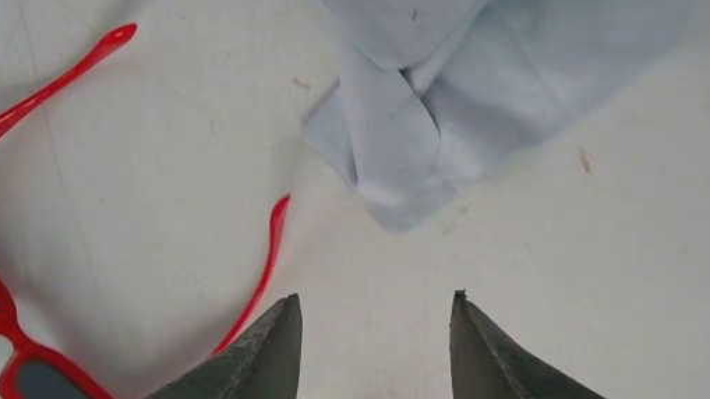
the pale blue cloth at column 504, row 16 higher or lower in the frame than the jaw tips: higher
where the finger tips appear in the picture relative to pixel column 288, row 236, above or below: below
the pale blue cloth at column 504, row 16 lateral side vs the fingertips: right
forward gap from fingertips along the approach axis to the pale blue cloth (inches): 4.0
